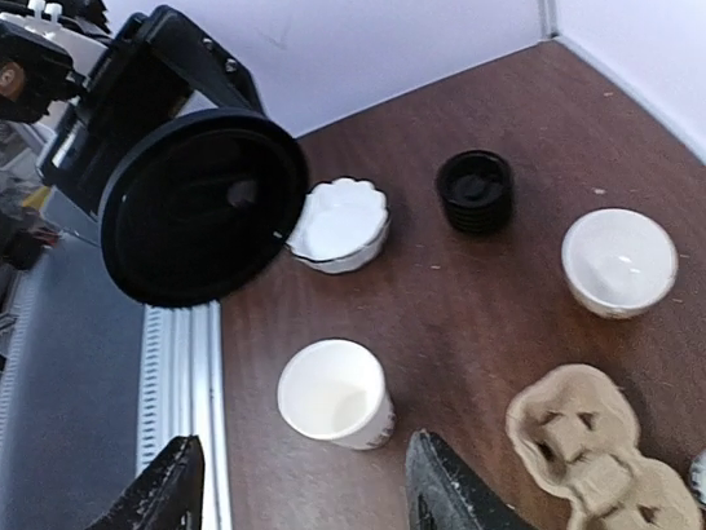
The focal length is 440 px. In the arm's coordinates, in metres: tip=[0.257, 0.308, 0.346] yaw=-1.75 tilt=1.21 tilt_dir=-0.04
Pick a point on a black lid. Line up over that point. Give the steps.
Black lid: pixel (202, 204)
Where the gripper would land: (434, 528)
Offset right in the picture ≈ -0.042 m
Offset up in the picture ≈ 0.100 m
Picture right, in the arm's axes = (cos(yaw), sin(yaw)) = (cos(-1.75), sin(-1.75)) = (-0.178, -0.984)
Picture up, in the arm's axes = (-sin(yaw), cos(yaw)) = (0.984, -0.178)
Move = offset right × picture right + offset up × picture up = -0.042 × (-0.178, -0.984) + 0.100 × (0.984, -0.178) = (0.106, 0.024) m
Target = tip + move = (0.257, 0.308) + (0.106, 0.024) = (0.363, 0.332) m
Distance to move = √(0.106² + 0.024²) = 0.109 m
Already lined up (within 0.02 m)? 0.109 ≥ 0.02, so no
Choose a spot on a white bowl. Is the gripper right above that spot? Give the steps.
White bowl: pixel (618, 254)
Where the gripper would land: (434, 528)
Offset right in the picture ≈ 0.246 m
Offset up in the picture ≈ 0.216 m
Picture right, in the arm's axes = (cos(yaw), sin(yaw)) = (cos(-1.75), sin(-1.75)) = (-0.178, -0.984)
Picture up, in the arm's axes = (-sin(yaw), cos(yaw)) = (0.984, -0.178)
Move = offset right × picture right + offset up × picture up = 0.246 × (-0.178, -0.984) + 0.216 × (0.984, -0.178) = (0.169, -0.281) m
Target = tip + move = (0.257, 0.308) + (0.169, -0.281) = (0.426, 0.027) m
Distance to move = √(0.169² + (-0.281)²) = 0.328 m
Lined up (within 0.02 m)? 0.328 ≥ 0.02, so no
